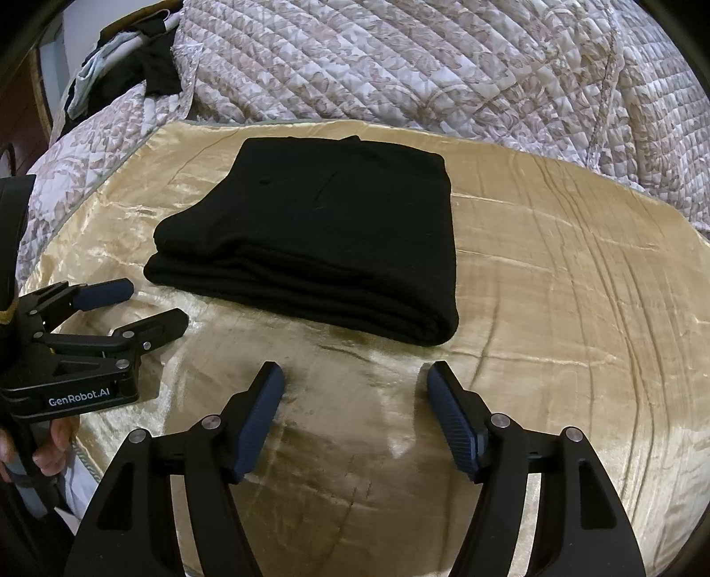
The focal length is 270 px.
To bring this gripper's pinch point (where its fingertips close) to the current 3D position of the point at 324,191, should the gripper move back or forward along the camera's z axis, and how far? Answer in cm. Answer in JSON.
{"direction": "forward", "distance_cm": 2.8}

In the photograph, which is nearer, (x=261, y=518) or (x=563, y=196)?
(x=261, y=518)

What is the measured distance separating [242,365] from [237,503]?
66mm

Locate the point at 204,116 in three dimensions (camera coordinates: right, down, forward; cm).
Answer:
(-30.1, -36.7, 40.1)

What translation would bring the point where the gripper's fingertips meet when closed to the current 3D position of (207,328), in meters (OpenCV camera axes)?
(-0.084, -0.019, 0.010)

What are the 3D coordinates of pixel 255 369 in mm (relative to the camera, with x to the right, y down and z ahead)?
(-46, 34, 121)

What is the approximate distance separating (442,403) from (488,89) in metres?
0.408

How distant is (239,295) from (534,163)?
35.4cm

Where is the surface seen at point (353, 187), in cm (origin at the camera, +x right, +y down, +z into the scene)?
(0.0, -6.9, 16.2)

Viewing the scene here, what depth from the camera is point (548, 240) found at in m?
0.168

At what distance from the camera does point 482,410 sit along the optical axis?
0.078 metres

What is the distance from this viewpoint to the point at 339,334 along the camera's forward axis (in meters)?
0.130

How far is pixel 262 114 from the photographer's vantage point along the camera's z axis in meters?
0.389

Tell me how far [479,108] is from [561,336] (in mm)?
358

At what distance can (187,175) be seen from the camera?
28.7 centimetres

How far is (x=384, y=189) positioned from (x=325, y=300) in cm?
8.6

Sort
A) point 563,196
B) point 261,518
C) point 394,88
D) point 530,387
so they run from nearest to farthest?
point 261,518 < point 530,387 < point 563,196 < point 394,88

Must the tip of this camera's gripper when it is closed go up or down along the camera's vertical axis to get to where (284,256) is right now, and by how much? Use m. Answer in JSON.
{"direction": "up", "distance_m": 0.055}

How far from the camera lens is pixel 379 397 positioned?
0.358ft

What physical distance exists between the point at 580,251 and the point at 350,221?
0.184 meters

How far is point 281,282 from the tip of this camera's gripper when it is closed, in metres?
0.057

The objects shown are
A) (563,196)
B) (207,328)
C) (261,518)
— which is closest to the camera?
(261,518)

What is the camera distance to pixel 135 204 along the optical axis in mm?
258

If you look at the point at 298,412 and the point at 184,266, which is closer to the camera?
the point at 298,412

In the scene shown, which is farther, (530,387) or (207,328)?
(207,328)

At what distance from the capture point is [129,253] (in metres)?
0.207

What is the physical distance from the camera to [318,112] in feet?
1.232
